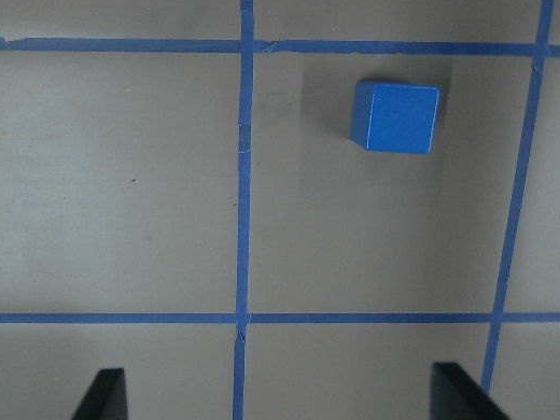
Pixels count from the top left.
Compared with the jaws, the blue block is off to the right.
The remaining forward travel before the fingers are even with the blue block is 21.9 cm.
